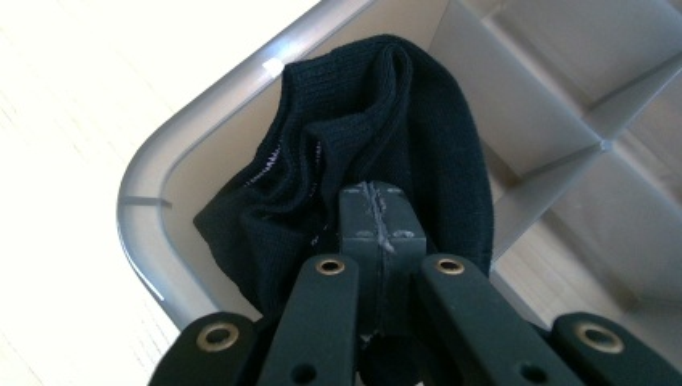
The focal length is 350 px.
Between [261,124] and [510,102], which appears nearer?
[261,124]

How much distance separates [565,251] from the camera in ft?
0.525

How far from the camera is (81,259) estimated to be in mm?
151

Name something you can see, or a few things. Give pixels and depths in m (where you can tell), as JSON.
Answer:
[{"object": "grey divided bin", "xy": [160, 161], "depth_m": 0.078}, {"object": "black knitted sock", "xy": [378, 103]}]

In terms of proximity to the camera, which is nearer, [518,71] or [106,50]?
[518,71]

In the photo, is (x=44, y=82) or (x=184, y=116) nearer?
(x=184, y=116)

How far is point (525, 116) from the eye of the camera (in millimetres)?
133

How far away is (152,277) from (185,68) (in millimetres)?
128

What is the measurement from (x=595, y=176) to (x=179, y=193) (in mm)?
139

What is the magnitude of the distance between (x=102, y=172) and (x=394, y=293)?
0.485 ft

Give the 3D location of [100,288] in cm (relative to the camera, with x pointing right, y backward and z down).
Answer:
(-10.3, -14.9, 4.1)

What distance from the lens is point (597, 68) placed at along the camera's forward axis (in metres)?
0.160

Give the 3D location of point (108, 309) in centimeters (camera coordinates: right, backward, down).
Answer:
(-9.9, -14.8, 5.0)

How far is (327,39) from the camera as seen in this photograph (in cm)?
8.6

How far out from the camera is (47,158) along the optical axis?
0.158 m

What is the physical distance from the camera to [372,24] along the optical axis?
0.268 ft

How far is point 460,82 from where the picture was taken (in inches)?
5.89

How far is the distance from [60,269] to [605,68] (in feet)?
0.845
